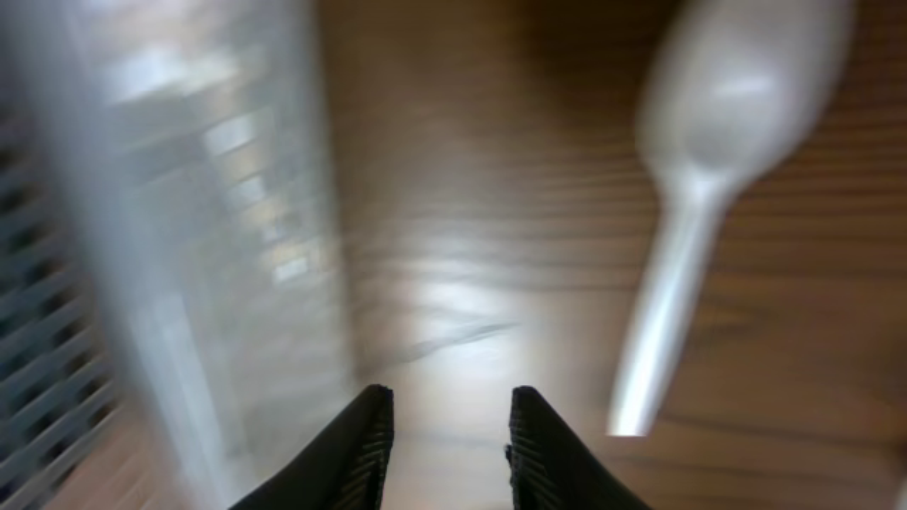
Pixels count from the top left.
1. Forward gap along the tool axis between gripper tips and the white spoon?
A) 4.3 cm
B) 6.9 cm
B) 6.9 cm
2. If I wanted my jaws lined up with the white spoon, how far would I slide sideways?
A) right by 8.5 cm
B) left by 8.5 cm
A) right by 8.5 cm
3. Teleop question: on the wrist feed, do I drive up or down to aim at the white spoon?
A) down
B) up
B) up
